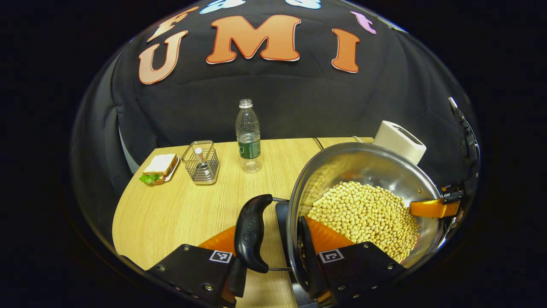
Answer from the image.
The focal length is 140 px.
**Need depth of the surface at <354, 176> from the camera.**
0.196 m

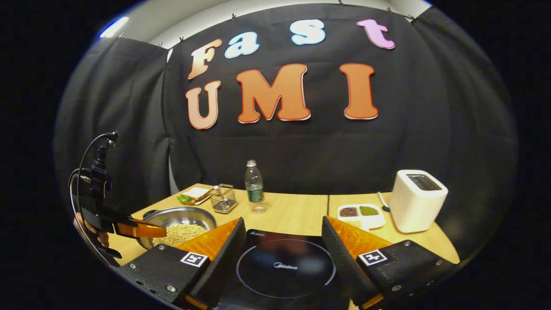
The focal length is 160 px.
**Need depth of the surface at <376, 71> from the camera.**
0.457 m

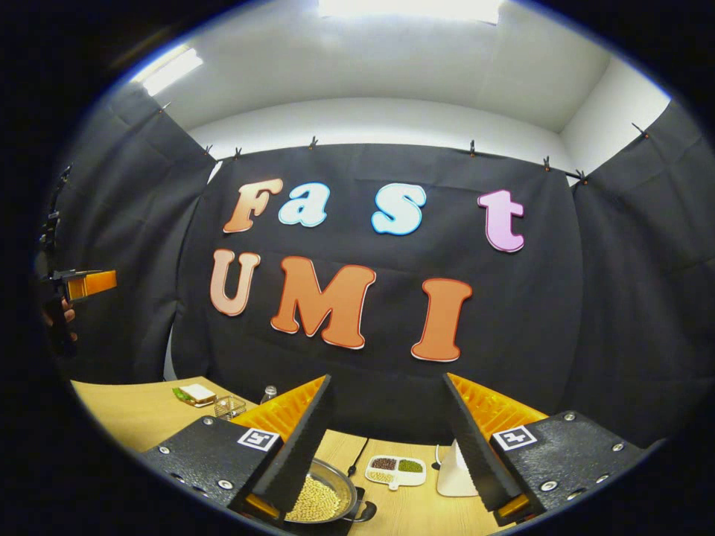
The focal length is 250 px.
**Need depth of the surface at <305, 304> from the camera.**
0.727 m

